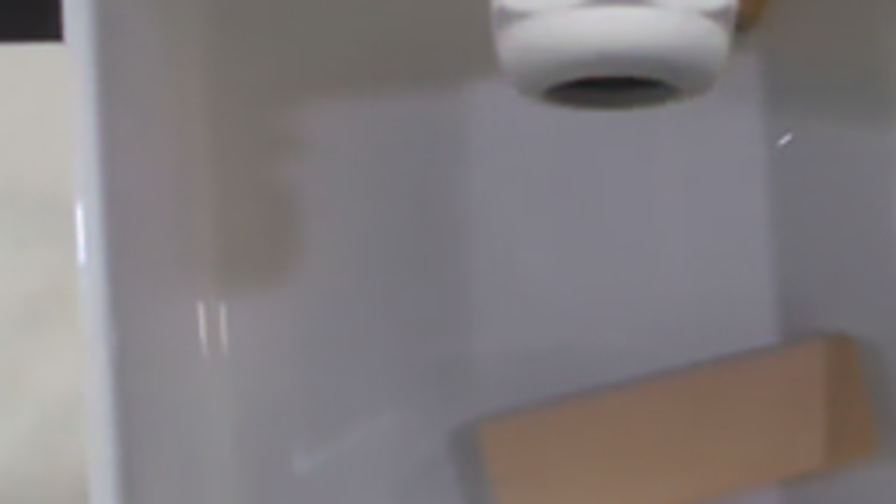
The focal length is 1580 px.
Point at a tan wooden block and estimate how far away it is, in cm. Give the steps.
Pixel: (680, 442)
Edges: (486, 490), (869, 392)
Size in pixels = √((869 − 486)² + (490 − 392)²) = 395 px
Actual size ≈ 8.1 cm
Distance = focal length × actual size ÷ size in pixels = 1580 × 8.1 ÷ 395 = 32.4 cm
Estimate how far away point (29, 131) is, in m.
0.32
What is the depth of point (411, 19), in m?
0.33
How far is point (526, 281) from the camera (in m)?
0.33
